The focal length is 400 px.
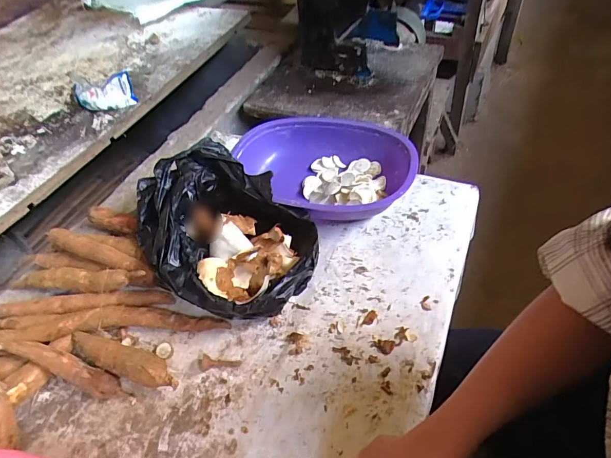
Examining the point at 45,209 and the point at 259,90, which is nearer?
the point at 259,90

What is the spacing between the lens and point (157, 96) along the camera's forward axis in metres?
0.916

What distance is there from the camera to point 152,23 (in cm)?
117.1

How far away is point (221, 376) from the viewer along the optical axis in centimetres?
50.8

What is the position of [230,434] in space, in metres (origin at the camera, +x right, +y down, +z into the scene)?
(-0.086, 0.236, 0.459)

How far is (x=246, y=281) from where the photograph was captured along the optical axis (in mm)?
572

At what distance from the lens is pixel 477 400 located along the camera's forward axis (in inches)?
13.19

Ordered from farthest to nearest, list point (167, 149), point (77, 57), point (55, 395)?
point (77, 57)
point (167, 149)
point (55, 395)

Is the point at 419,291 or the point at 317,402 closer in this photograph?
the point at 317,402

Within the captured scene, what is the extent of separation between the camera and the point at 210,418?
0.475 meters

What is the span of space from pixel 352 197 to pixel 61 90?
804mm

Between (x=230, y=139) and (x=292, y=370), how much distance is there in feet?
1.659

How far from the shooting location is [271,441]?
0.445m

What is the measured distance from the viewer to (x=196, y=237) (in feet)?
2.242

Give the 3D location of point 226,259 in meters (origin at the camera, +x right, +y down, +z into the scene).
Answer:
(-0.115, 0.043, 0.580)

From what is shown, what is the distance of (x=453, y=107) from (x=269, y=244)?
3.840 ft

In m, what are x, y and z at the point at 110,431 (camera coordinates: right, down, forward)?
(-0.234, 0.242, 0.478)

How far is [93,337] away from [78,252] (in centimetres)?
14.3

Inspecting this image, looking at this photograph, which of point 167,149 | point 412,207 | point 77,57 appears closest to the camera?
point 412,207

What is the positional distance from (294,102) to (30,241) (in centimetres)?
117.4

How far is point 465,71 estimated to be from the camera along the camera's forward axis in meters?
1.295

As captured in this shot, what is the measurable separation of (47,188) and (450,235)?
2.374 feet

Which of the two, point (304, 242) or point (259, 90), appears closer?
point (304, 242)
